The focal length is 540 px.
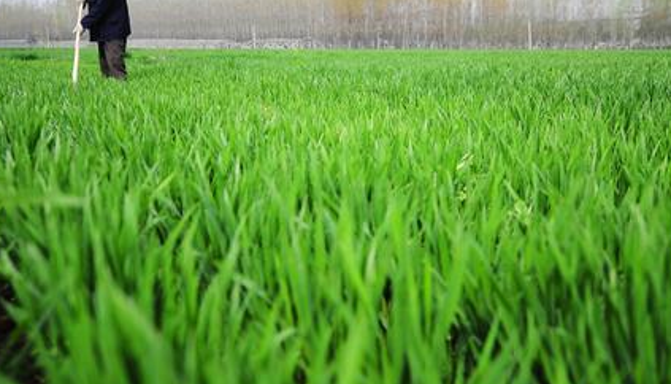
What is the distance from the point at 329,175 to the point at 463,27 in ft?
219

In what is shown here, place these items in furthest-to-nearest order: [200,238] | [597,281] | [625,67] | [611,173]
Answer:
1. [625,67]
2. [611,173]
3. [200,238]
4. [597,281]

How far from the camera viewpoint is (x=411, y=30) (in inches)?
2512

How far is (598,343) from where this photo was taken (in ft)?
1.94

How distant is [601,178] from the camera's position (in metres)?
1.38

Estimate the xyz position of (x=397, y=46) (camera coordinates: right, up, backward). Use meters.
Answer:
(7.21, 16.81, -61.41)

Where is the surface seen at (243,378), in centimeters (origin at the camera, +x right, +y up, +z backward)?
(-10, -19, -57)

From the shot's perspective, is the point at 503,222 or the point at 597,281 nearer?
the point at 597,281

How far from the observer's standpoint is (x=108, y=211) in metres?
0.96

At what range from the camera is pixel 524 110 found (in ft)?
9.24

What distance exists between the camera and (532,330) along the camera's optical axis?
60 centimetres

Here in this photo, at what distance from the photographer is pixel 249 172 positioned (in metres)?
1.32

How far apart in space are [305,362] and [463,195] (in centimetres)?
82

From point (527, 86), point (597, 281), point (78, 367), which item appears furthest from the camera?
point (527, 86)

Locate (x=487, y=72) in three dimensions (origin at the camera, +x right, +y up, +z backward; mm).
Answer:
(1999, 1570, -6899)

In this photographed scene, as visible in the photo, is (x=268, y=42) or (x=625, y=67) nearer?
(x=625, y=67)

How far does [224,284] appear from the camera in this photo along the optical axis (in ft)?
2.25

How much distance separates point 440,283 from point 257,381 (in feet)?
1.18

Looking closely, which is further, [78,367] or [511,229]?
[511,229]

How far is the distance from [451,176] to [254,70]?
7.00 meters

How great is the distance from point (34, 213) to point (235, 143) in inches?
37.0

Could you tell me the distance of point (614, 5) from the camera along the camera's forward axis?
68714 millimetres

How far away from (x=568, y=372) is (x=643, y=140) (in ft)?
4.01
